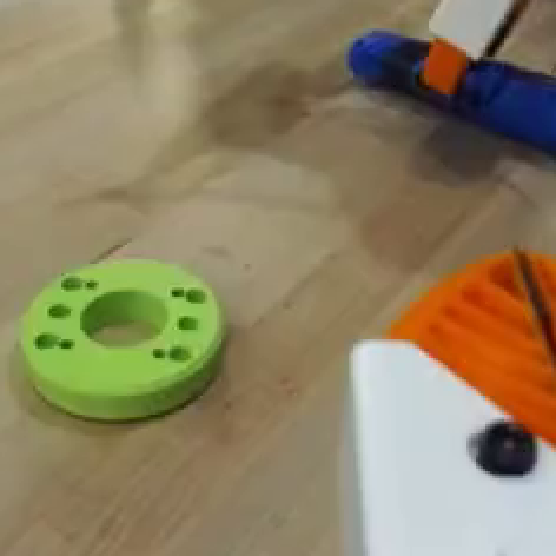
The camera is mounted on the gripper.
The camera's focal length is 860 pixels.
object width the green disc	8.7cm
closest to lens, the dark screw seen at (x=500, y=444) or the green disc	the dark screw
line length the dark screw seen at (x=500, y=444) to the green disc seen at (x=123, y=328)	31.5cm
